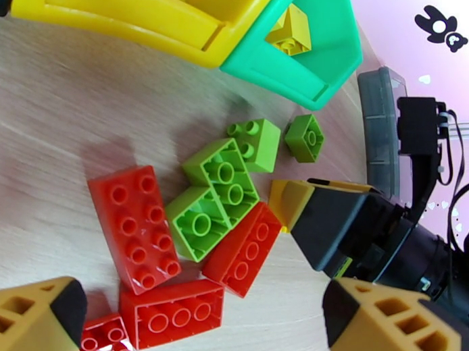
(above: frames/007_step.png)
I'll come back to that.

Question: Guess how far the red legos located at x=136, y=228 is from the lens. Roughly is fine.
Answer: 13 cm.

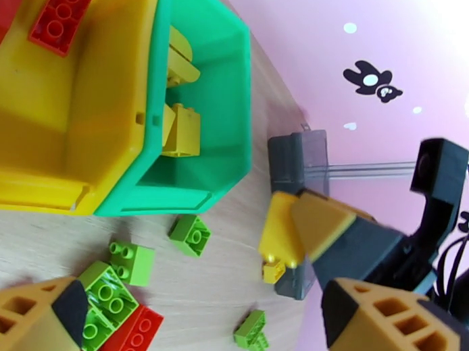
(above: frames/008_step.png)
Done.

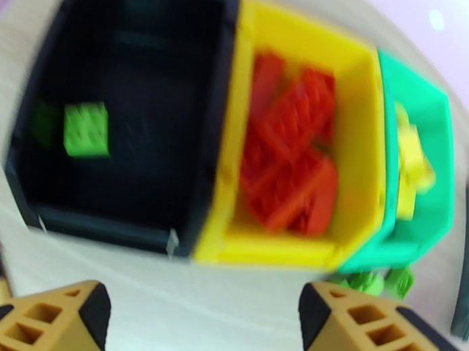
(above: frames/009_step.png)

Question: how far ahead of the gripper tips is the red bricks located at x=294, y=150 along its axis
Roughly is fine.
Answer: 11 cm.

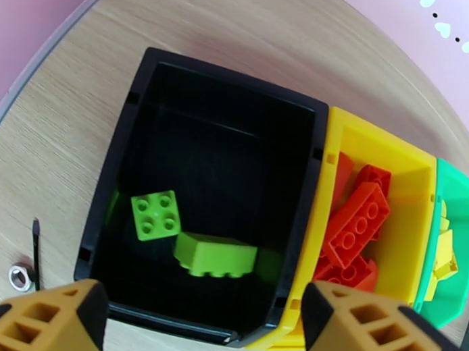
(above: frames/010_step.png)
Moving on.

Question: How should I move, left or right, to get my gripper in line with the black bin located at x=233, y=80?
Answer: Right.

